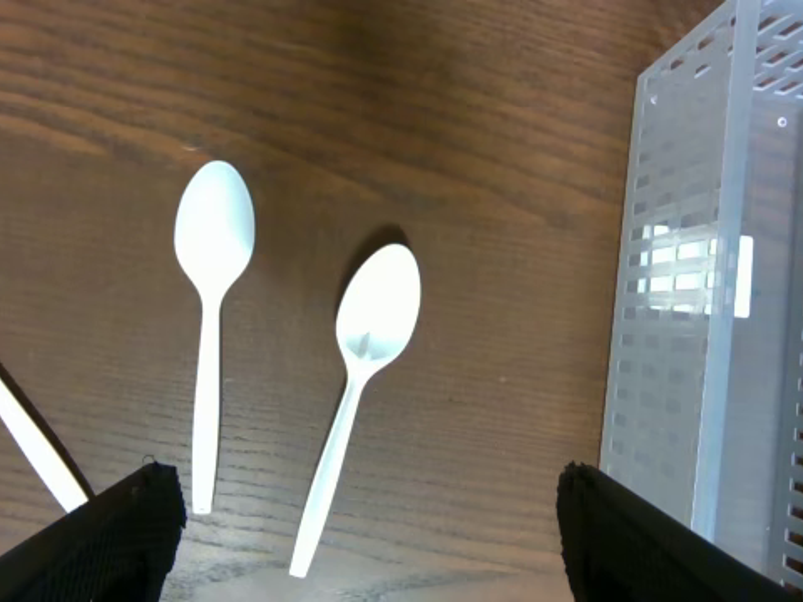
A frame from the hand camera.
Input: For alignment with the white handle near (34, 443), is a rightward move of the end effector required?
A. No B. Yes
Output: A
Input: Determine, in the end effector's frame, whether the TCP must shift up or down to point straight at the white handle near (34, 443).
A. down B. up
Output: A
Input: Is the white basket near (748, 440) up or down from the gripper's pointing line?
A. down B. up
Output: A
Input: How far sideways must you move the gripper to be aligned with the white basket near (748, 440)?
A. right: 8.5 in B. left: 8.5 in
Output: A
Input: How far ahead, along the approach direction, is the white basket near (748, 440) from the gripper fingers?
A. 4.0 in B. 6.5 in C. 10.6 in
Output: B
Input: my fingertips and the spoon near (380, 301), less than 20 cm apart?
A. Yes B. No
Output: A
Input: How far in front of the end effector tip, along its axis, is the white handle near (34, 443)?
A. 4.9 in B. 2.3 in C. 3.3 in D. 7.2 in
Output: A
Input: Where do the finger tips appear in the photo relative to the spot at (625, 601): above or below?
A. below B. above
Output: B
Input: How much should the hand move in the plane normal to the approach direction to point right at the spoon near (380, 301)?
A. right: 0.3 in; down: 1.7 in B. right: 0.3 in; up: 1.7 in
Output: A
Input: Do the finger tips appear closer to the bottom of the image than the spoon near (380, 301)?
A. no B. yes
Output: B
